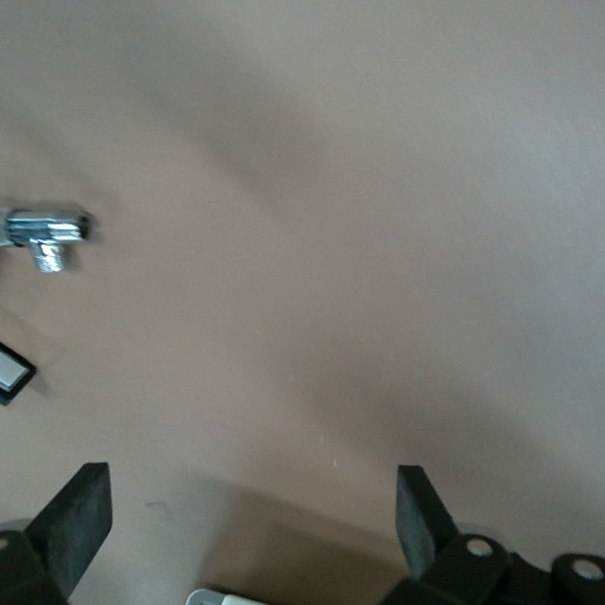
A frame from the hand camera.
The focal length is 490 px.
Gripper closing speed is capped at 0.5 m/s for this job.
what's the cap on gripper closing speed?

The gripper closing speed is capped at 0.5 m/s.

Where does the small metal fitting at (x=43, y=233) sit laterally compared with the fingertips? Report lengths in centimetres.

13.4 cm to the left

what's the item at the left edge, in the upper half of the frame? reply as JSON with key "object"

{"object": "shiny chrome T-shaped metal fitting"}

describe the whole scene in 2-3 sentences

The camera looks at a plain beige-grey surface with soft shadows across it, and two black gripper fingers come in from the bottom corners. A shiny metal fitting and a black-edged item with a pale face sit at the left edge. Part of a whitish object shows at the bottom edge between the fingers.

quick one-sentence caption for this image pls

A wrist camera view of a mostly bare beige surface, with black gripper fingers at the bottom and a few objects cut off at the edges.

